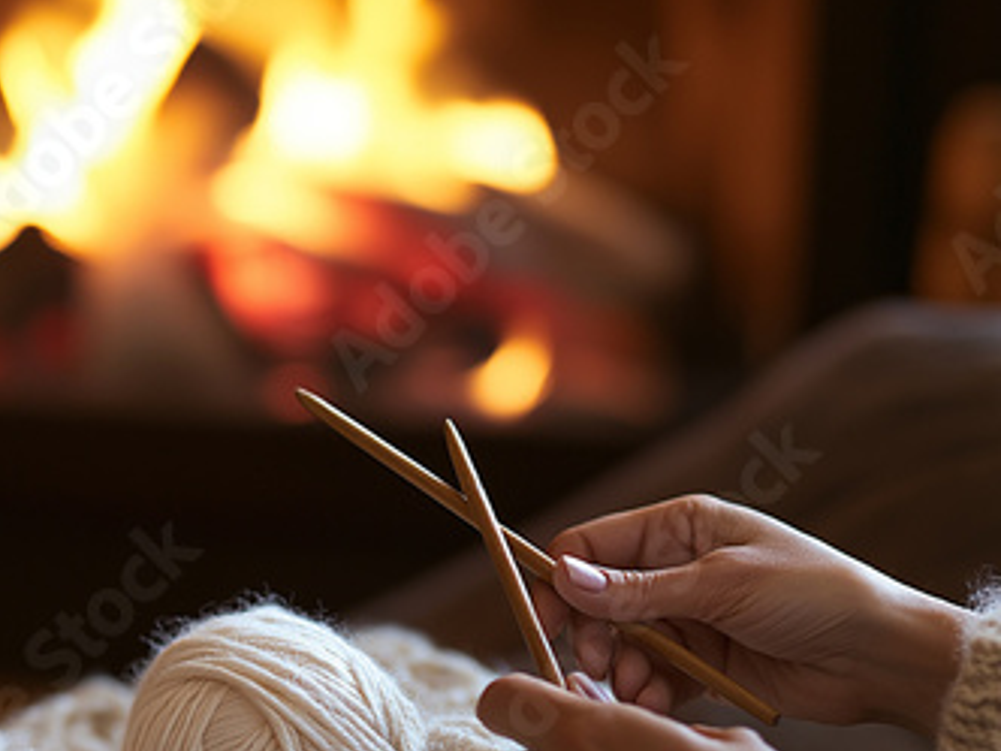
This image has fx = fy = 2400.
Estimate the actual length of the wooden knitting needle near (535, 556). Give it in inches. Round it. ~8 inches
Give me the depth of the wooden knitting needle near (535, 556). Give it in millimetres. ~820 millimetres
